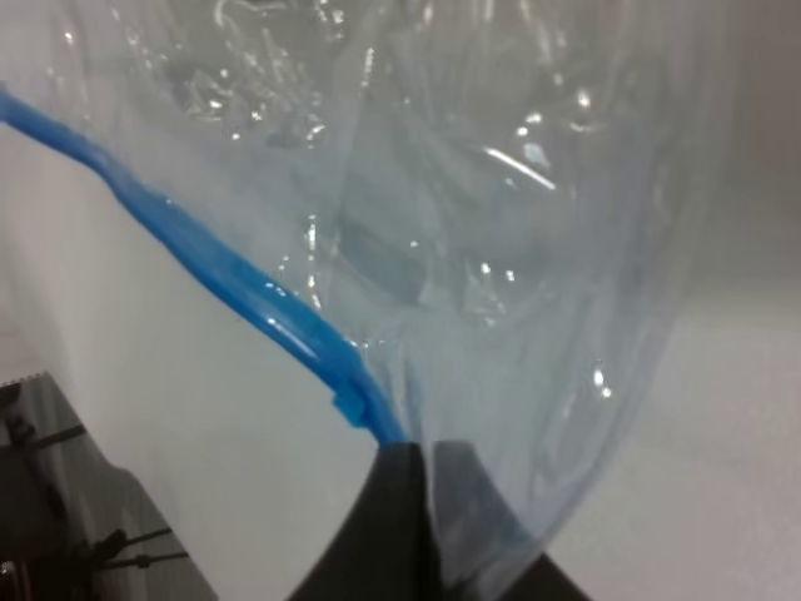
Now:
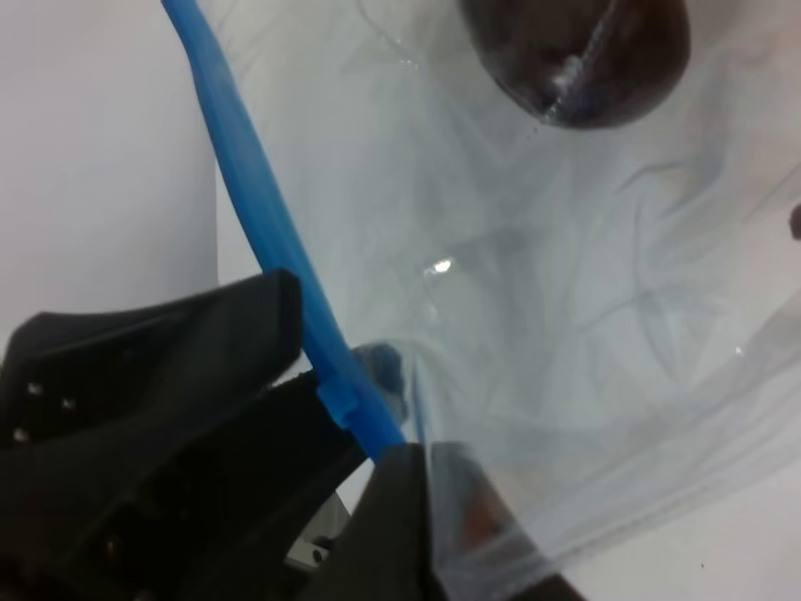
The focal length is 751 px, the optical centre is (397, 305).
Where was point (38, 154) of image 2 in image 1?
out of view
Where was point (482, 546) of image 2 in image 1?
on the gripper
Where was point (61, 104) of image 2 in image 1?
out of view
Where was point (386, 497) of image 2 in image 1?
on the gripper
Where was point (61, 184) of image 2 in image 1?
out of view
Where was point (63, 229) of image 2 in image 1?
out of view
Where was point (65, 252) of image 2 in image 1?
out of view
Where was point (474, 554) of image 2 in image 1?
on the gripper
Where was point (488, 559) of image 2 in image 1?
on the gripper
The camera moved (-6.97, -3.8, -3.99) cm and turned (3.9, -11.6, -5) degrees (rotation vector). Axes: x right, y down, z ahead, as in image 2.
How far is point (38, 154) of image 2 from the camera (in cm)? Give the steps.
Match in image 1: out of view, so can't triangulate
Estimated depth ≈ 66.5 cm
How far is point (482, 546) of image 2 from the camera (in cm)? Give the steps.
Match in image 1: it moves with the camera, so can't triangulate
Estimated depth ≈ 8.6 cm
